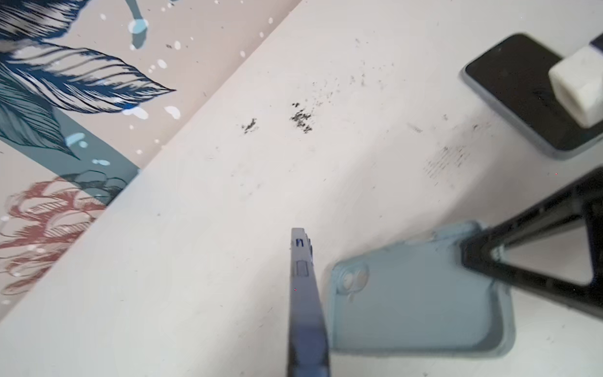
In this photo, of pixel (381, 91) and pixel (554, 359), the one closer to the camera is pixel (554, 359).
When pixel (72, 330) and pixel (519, 172) are compared by distance to the camera, the closer is pixel (519, 172).
Pixel (41, 3) and pixel (27, 326) differ in depth, and the closer of them is pixel (41, 3).
The camera sees pixel (211, 79) at a depth of 0.619m.
The distance from pixel (72, 330) to pixel (41, 3) is 0.422m.
